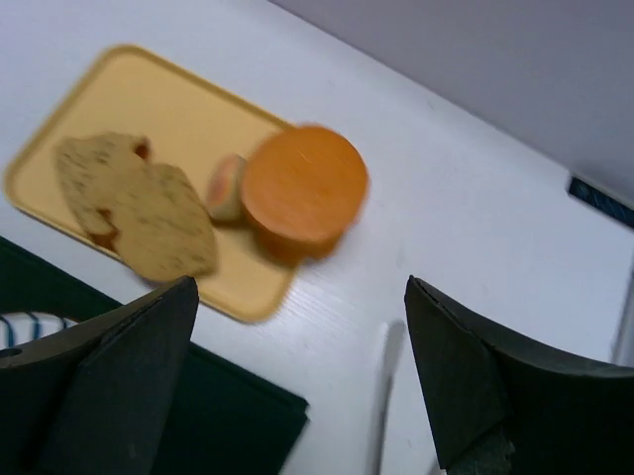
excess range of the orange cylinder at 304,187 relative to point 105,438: 10.1 in
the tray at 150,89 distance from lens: 17.3 in
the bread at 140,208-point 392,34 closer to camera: the bread at 140,208
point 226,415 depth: 13.7 in
